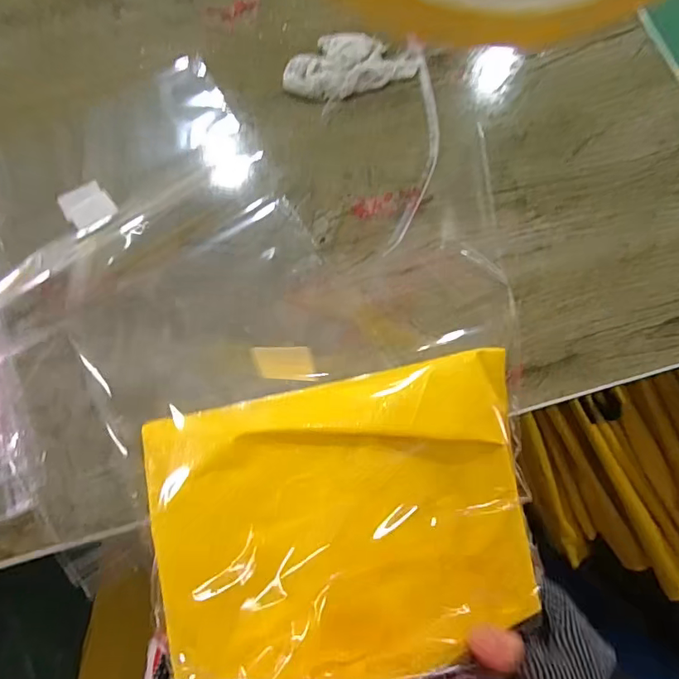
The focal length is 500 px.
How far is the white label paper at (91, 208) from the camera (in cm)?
46.4
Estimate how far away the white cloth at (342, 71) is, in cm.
50.9
